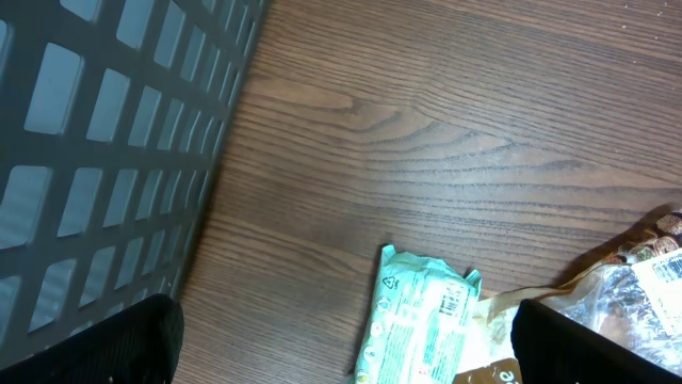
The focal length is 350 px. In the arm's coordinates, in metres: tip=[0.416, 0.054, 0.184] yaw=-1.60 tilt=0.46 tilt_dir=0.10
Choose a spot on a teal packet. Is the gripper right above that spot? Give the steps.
Teal packet: pixel (424, 299)
Going straight down, the gripper lands at: (355, 234)
Offset right in the picture ~ 0.052 m
Offset up in the picture ~ -0.044 m
Picture right, in the arm's axes = (cos(yaw), sin(yaw)) = (cos(-1.60), sin(-1.60)) = (-0.029, -1.000)
Picture up, in the arm's axes = (-sin(yaw), cos(yaw)) = (1.000, -0.029)
Move = offset right * picture right + offset up * picture up = 0.052 * (-0.029, -1.000) + (-0.044) * (1.000, -0.029) = (-0.046, -0.051) m
Target = tip + move = (0.416, 0.054) + (-0.046, -0.051) = (0.370, 0.003) m
Length of the move = sqrt((-0.046)**2 + (-0.051)**2) = 0.069 m
Lined up (within 0.02 m)? 0.069 >= 0.02, so no
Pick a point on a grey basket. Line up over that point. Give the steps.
Grey basket: pixel (124, 69)
Going straight down, the gripper lands at: (355, 234)
Offset right in the picture ~ -0.084 m
Offset up in the picture ~ 0.079 m
Picture right, in the arm's axes = (cos(yaw), sin(yaw)) = (cos(-1.60), sin(-1.60)) = (-0.029, -1.000)
Picture up, in the arm's axes = (-sin(yaw), cos(yaw)) = (1.000, -0.029)
Move = offset right * picture right + offset up * picture up = -0.084 * (-0.029, -1.000) + 0.079 * (1.000, -0.029) = (0.081, 0.082) m
Target = tip + move = (0.416, 0.054) + (0.081, 0.082) = (0.497, 0.136) m
Length of the move = sqrt(0.081**2 + 0.082**2) = 0.115 m
Already lined up (within 0.02 m)? 0.115 >= 0.02, so no
